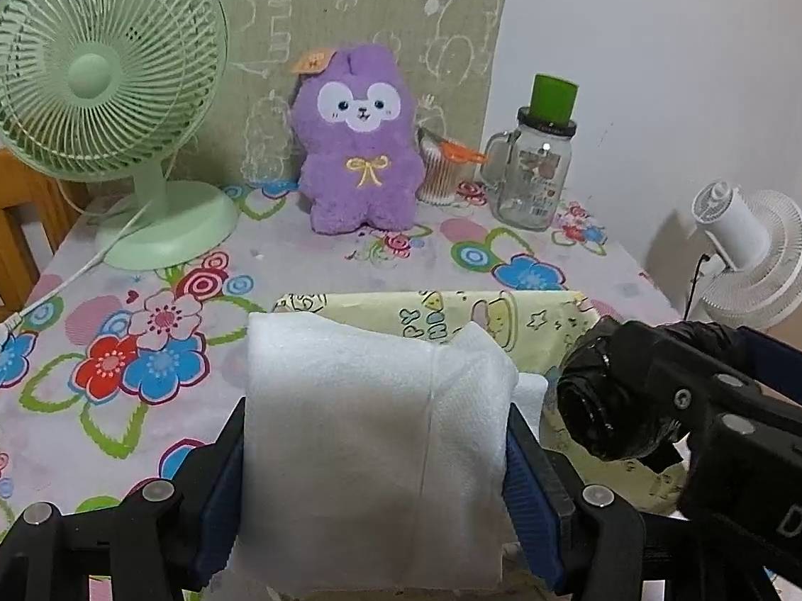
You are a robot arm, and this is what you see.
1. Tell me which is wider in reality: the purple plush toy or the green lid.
purple plush toy
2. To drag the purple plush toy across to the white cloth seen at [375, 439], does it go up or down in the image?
down
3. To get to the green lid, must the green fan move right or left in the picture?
right
